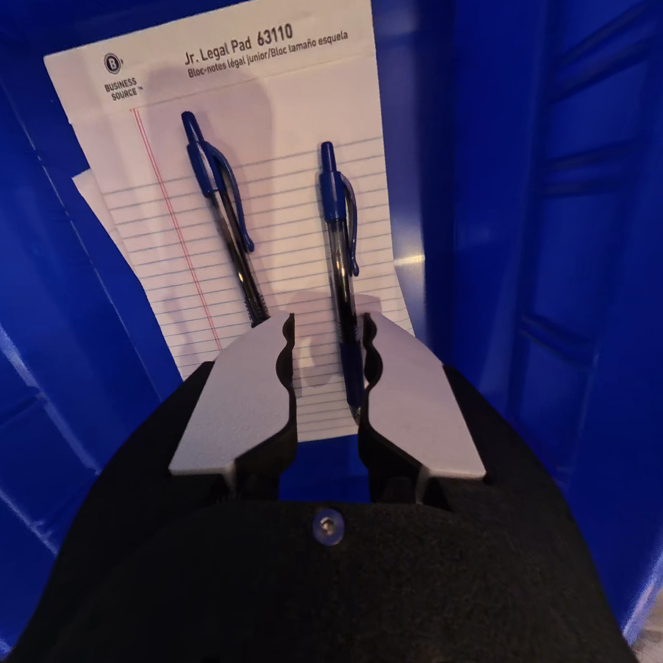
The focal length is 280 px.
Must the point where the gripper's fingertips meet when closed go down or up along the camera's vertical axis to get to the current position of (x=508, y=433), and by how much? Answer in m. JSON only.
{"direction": "down", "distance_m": 0.034}

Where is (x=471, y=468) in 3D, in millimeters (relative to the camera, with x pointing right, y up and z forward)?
(32, -31, 63)

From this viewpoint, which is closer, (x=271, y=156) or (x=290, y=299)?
(x=271, y=156)

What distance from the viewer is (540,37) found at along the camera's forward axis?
0.072 m

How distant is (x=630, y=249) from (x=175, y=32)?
0.528 feet

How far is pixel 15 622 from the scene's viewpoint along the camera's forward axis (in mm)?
102

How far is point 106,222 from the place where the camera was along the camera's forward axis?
0.441ft

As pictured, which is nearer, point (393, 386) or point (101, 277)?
point (393, 386)

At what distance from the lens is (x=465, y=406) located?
7.9 cm

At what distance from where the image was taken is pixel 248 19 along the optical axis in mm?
102

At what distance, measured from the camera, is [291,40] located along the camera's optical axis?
0.104m

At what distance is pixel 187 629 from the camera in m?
0.038

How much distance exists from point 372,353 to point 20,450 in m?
0.140

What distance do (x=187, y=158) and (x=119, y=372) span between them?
0.115 meters

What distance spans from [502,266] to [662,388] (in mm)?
57

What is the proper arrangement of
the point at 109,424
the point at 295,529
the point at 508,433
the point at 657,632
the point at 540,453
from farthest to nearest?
the point at 657,632, the point at 109,424, the point at 540,453, the point at 508,433, the point at 295,529

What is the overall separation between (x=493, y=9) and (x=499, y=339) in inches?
4.25

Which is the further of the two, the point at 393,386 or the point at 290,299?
the point at 290,299

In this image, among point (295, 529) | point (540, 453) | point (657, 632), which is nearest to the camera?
point (295, 529)

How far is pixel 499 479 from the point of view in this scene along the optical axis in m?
0.062

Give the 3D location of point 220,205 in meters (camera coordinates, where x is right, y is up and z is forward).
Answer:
(-0.048, 0.054, 0.119)

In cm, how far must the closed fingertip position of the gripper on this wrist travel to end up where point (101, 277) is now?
12.2

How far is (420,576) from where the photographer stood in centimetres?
4.4

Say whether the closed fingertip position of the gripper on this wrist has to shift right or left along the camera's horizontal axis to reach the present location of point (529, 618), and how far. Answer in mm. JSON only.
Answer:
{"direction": "right", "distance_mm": 29}

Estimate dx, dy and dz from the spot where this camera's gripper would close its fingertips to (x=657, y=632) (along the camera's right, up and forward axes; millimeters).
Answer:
(336, -317, 141)

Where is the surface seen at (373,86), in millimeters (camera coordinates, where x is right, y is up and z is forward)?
(17, 96, 109)

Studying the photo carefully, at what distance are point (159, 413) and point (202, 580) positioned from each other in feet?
0.144
